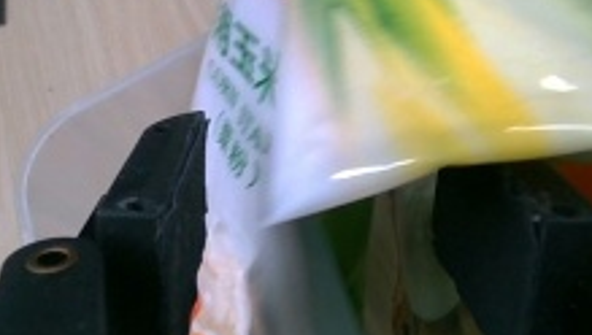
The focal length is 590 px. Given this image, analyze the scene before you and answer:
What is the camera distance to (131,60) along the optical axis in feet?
0.998

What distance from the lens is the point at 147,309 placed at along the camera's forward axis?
0.073 meters

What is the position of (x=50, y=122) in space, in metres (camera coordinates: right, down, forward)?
(-0.128, -0.023, 0.298)

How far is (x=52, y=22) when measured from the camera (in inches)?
12.82

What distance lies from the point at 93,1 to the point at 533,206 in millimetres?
308

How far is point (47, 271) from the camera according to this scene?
64mm

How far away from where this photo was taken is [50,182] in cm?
17.8

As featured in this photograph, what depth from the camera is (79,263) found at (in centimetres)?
6.6

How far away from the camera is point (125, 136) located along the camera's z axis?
0.198 m

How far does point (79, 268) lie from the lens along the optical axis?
2.58 inches

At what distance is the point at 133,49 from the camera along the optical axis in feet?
1.006

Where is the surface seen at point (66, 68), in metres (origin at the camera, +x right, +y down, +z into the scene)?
(-0.125, -0.053, 0.310)

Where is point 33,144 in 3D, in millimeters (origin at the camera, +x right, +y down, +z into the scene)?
(-134, -12, 294)
